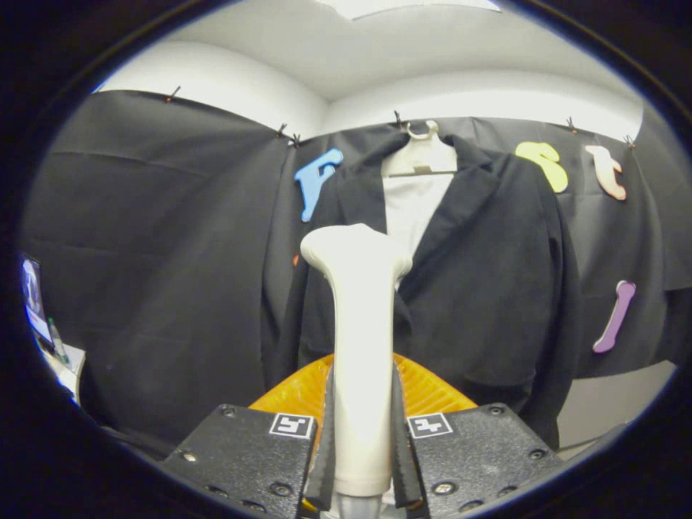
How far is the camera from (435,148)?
0.341 m

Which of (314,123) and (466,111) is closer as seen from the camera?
(466,111)

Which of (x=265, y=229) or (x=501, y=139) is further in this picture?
(x=265, y=229)

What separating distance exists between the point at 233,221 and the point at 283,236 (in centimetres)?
23.9

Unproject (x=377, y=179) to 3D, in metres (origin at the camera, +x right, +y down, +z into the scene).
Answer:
(0.048, -0.148, 0.352)

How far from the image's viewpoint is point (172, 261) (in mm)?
665

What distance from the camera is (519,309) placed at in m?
0.210

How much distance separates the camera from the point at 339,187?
0.382 meters

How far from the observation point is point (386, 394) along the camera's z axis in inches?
3.50

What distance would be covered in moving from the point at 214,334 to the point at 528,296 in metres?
0.965

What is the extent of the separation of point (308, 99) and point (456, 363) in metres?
2.135

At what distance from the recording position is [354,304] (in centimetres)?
12.7

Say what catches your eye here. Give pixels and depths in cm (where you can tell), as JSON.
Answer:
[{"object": "white garment steamer", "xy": [357, 324], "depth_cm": 11.9}, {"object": "white shirt", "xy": [411, 205], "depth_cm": 31.6}, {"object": "white hanger", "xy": [419, 155]}, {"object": "black suit jacket", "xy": [476, 288], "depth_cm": 24.3}]

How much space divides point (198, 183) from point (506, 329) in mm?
1038

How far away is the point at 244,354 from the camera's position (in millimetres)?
844

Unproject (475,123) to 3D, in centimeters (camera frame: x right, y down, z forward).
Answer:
(50.9, -64.7, 67.3)

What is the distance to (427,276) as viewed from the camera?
271 millimetres

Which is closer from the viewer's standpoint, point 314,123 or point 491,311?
point 491,311
